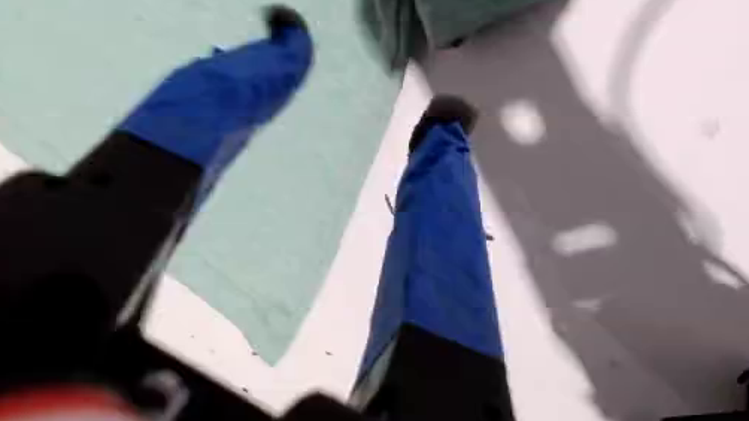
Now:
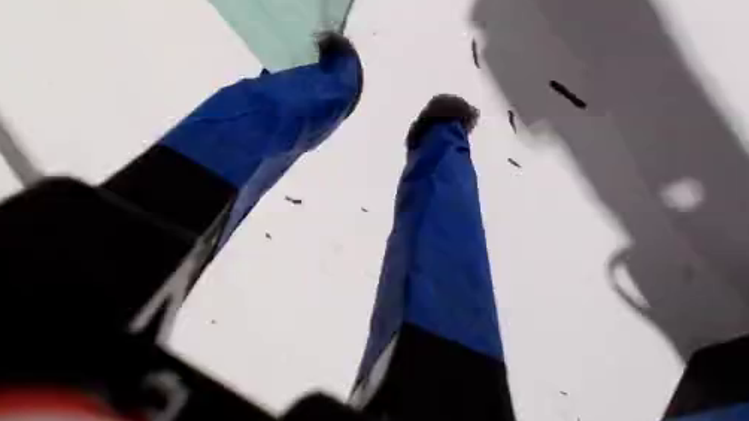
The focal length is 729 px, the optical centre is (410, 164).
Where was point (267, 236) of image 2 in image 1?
hidden
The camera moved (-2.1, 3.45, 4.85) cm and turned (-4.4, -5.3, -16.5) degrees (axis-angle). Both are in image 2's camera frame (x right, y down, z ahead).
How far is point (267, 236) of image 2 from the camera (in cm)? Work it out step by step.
Match in image 1: hidden, so can't triangulate
Estimated depth: about 36.1 cm
